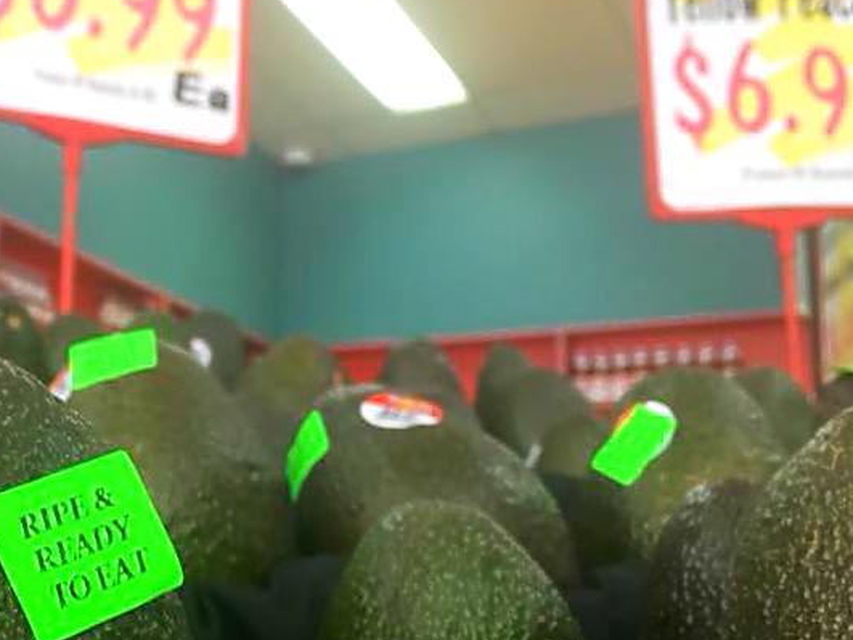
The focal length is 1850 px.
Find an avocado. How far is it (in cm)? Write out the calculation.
Position in the image: (416, 476)
Endpoints: (323, 460), (561, 515)
Apparent size = sqrt((561 - 323)**2 + (515 - 460)**2) = 244 px
Real size ~ 7.5 cm
Depth = focal length * real size / apparent size = 1850 * 7.5 / 244 = 56.9 cm
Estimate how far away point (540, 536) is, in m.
0.562
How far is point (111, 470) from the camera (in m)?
0.496
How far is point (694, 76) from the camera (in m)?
0.770
